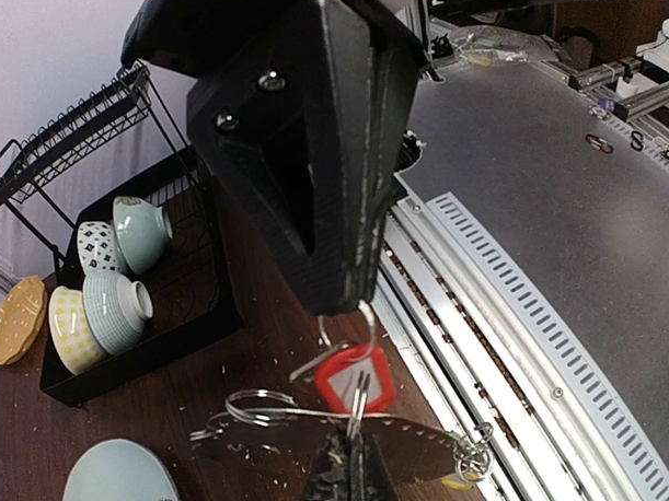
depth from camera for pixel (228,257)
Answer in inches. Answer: 19.4 in, roughly.
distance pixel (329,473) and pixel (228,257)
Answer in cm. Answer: They're about 44.8 cm apart.
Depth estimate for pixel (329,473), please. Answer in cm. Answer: Maybe 6.9 cm.
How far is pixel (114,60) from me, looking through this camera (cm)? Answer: Roughly 47.0 cm.
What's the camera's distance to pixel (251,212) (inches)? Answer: Somewhere near 4.0 in.
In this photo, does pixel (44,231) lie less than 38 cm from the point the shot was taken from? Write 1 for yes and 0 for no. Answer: 0
